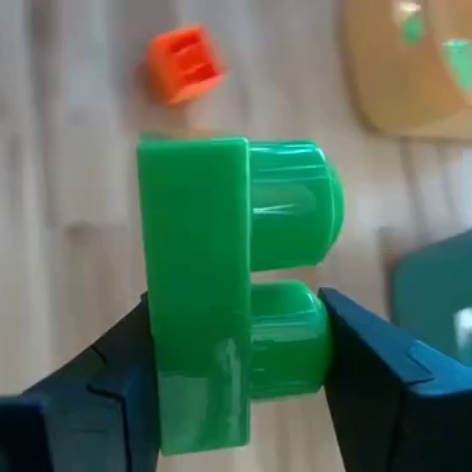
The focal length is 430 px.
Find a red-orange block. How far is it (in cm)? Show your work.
Location: (185, 70)
Edges: (170, 32), (196, 96)
Size in pixels = √((196 − 170)² + (96 − 32)²) = 69 px
True size ≈ 3.6 cm
Distance from the camera = focal length × true size ÷ size in pixels = 430 × 3.6 ÷ 69 = 22.4 cm
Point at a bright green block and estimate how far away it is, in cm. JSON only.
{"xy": [240, 197], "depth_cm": 7.3}
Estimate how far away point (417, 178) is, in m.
0.336
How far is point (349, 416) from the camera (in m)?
0.075
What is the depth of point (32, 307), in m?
0.198
